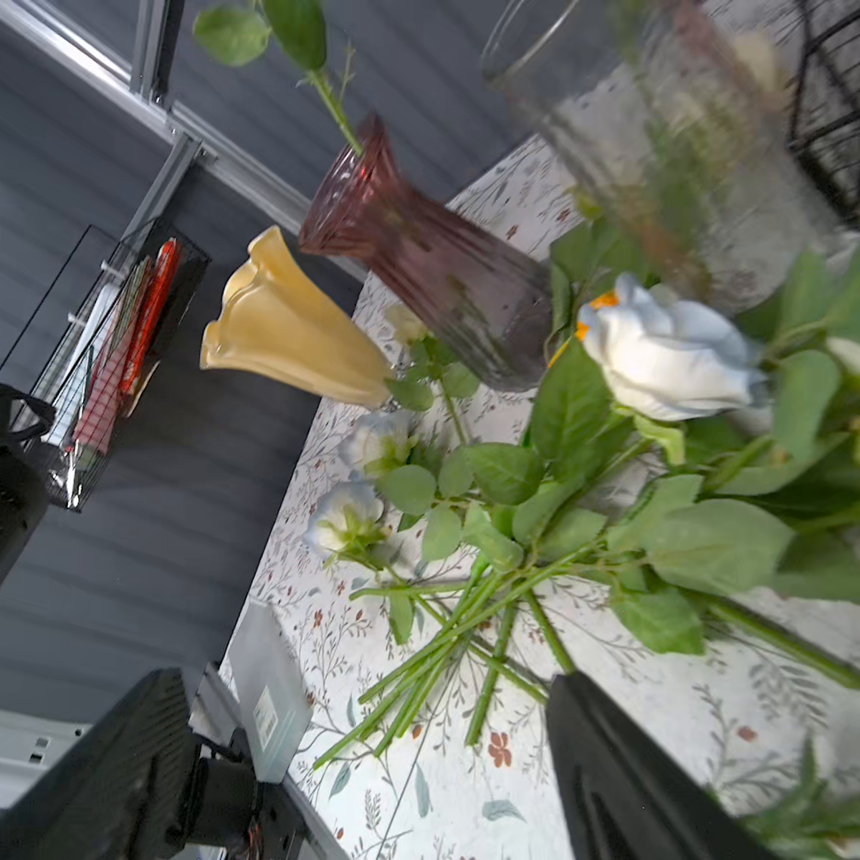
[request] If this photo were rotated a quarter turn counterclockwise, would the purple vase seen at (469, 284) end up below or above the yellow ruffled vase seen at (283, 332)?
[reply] Above
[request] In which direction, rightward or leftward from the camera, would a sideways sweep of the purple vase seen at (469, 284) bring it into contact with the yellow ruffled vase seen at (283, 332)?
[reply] Leftward
